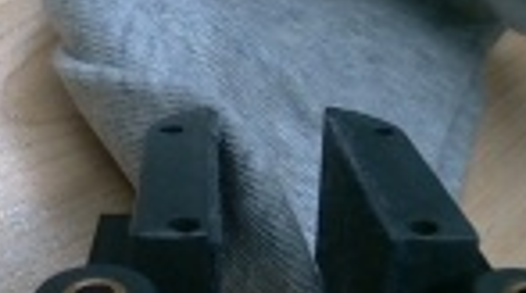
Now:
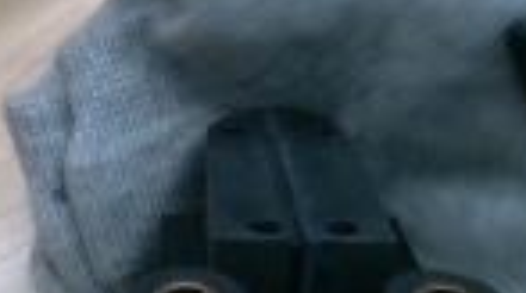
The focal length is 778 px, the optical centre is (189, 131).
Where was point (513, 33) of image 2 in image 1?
moved
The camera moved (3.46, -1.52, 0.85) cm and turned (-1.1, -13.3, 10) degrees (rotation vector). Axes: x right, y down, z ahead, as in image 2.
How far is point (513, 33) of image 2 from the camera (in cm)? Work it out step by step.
In image 1: it moved, so can't triangulate
Estimated depth ~ 8.1 cm
